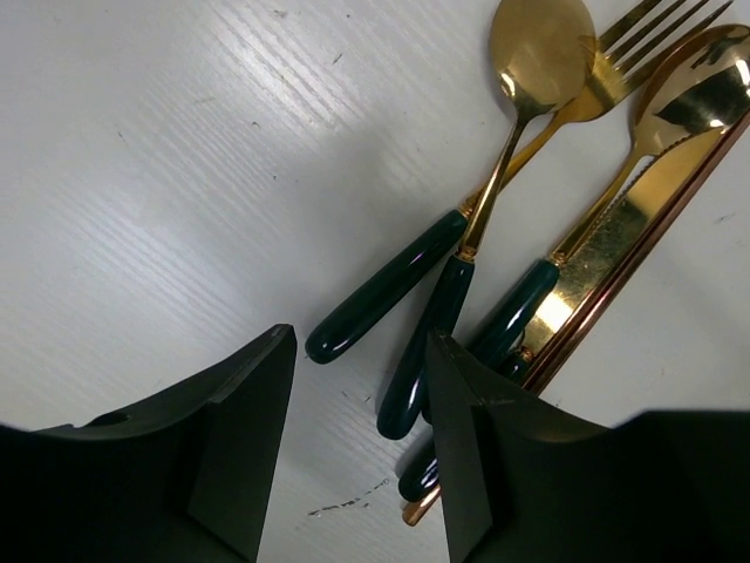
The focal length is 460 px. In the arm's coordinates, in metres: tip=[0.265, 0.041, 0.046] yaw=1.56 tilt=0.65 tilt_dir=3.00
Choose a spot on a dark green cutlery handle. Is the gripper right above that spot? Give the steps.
Dark green cutlery handle: pixel (387, 287)
Spot straight below the gripper: (352, 312)
Offset right in the picture ≈ 0.014 m
Offset up in the picture ≈ 0.009 m
Picture right, in the arm's axes = (cos(yaw), sin(yaw)) = (cos(1.56), sin(1.56)) = (0.011, 1.000)
Picture up, in the arm's axes = (-sin(yaw), cos(yaw)) = (-1.000, 0.011)
Move = offset right × picture right + offset up × picture up = 0.014 × (0.011, 1.000) + 0.009 × (-1.000, 0.011) = (-0.009, 0.014) m
New position = tip + move = (0.265, 0.041) + (-0.009, 0.014) = (0.256, 0.055) m
Distance to move = √((-0.009)² + 0.014²) = 0.017 m
Lined up (within 0.02 m)? 0.017 < 0.02, so yes
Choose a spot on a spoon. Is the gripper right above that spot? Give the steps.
Spoon: pixel (543, 40)
Spot straight below the gripper: (352, 312)
Offset right in the picture ≈ 0.067 m
Offset up in the picture ≈ 0.097 m
Picture right, in the arm's axes = (cos(yaw), sin(yaw)) = (cos(1.56), sin(1.56)) = (0.011, 1.000)
Picture up, in the arm's axes = (-sin(yaw), cos(yaw)) = (-1.000, 0.011)
Move = offset right × picture right + offset up × picture up = 0.067 × (0.011, 1.000) + 0.097 × (-1.000, 0.011) = (-0.096, 0.068) m
New position = tip + move = (0.265, 0.041) + (-0.096, 0.068) = (0.169, 0.109) m
Distance to move = √((-0.096)² + 0.068²) = 0.118 m
Lined up (within 0.02 m)? 0.118 ≥ 0.02, so no
